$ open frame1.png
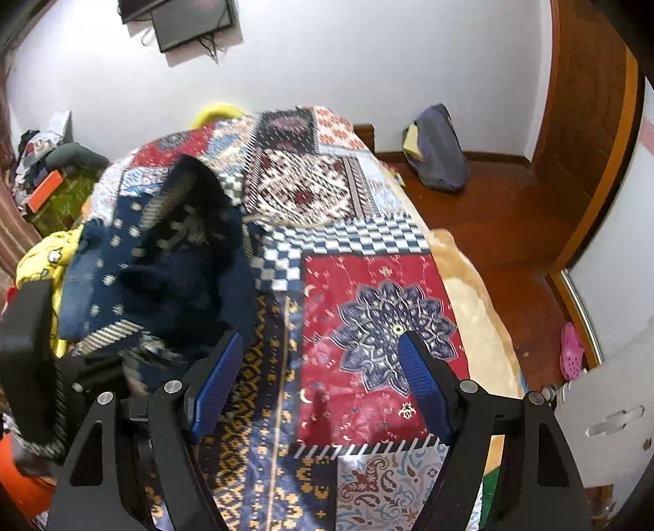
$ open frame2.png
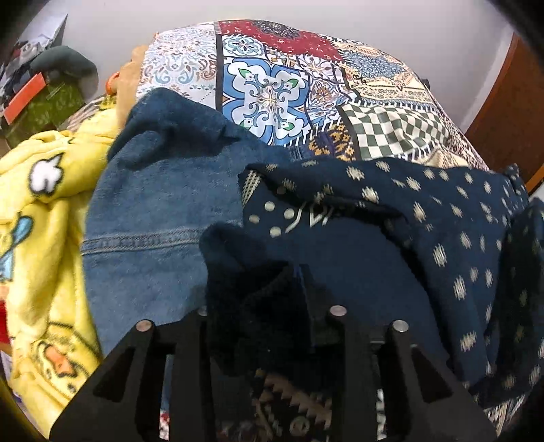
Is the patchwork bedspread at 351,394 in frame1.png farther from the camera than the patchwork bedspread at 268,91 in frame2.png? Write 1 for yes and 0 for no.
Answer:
0
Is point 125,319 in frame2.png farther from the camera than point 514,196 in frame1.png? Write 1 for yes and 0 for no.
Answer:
0
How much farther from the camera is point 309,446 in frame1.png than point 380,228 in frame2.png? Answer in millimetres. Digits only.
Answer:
41
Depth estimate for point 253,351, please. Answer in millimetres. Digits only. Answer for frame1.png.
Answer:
229
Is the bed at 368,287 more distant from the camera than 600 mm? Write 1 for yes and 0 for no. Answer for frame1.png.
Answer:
0
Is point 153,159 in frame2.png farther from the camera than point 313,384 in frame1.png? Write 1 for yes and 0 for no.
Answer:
0
